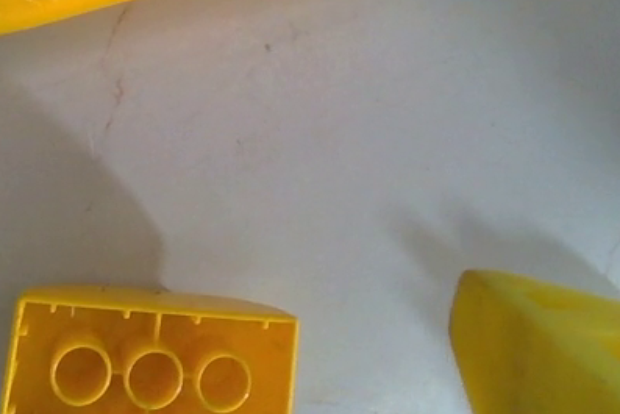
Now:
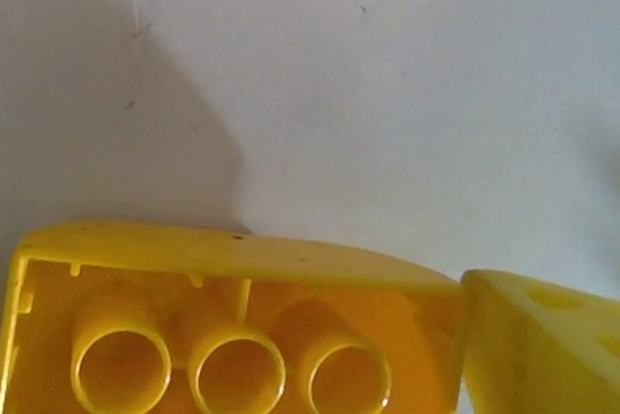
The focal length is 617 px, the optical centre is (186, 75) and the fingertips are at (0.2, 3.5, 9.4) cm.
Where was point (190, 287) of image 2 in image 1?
[123, 320]
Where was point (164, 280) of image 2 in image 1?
[109, 317]
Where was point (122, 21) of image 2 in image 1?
[82, 155]
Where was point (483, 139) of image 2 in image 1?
[324, 223]
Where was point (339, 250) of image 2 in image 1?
[224, 299]
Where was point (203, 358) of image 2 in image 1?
[131, 364]
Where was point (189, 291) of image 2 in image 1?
[124, 324]
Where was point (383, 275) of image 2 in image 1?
[244, 310]
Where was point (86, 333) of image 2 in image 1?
[60, 349]
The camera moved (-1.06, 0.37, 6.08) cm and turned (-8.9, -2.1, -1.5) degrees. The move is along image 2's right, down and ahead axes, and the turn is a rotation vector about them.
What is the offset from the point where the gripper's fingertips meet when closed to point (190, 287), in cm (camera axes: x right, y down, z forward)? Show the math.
Same point in image 1: (123, 320)
Lens distortion: small
With the camera's turn undone = (123, 320) rotated by (8.9, 2.1, 1.5) degrees = (143, 213)
Parallax in y = 213 − 287 = -74 px
Pixels from centre = 213 − 75 = 138 px
Depth = (focal length × move down − pixels from centre × move ahead) ÷ parallax = (617 × 0.37 − 138 × 6.08) ÷ (-74) = (228.29 − 839.04) ÷ (-74) = -610.75 ÷ (-74) = 8.3 cm
Right of the camera = (x − centre x) × depth ÷ focal length = (190 − 186) × 8.3 ÷ 617 = 0.1 cm
Down from the camera = (y − centre y) × depth ÷ focal length = (287 − 75) × 8.3 ÷ 617 = 2.9 cm
From the fingertips = (right, down, depth) − fingertips = (0.1, 2.9, 8.3) − (0.2, 3.5, 9.4) = (-0.1, -0.6, -1.1) cm
Would the fingertips close on that exact spot? maybe
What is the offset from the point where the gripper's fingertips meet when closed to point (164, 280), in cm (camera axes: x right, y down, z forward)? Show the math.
Same point in image 1: (109, 317)
Lens distortion: small
With the camera's turn undone = (109, 317) rotated by (8.9, 2.1, 1.5) degrees = (130, 210)
Parallax in y = 210 − 280 = -70 px
Pixels from centre = 210 − 75 = 135 px
Depth = (focal length × move down − pixels from centre × move ahead) ÷ parallax = (617 × 0.37 − 135 × 6.08) ÷ (-70) = (228.29 − 820.8) ÷ (-70) = -592.51 ÷ (-70) = 8.5 cm
Right of the camera = (x − centre x) × depth ÷ focal length = (164 − 186) × 8.5 ÷ 617 = -0.3 cm
Down from the camera = (y − centre y) × depth ÷ focal length = (280 − 75) × 8.5 ÷ 617 = 2.8 cm
From the fingertips = (right, down, depth) − fingertips = (-0.3, 2.8, 8.5) − (0.2, 3.5, 9.4) = (-0.5, -0.7, -0.9) cm
Would the fingertips close on that exact spot? yes
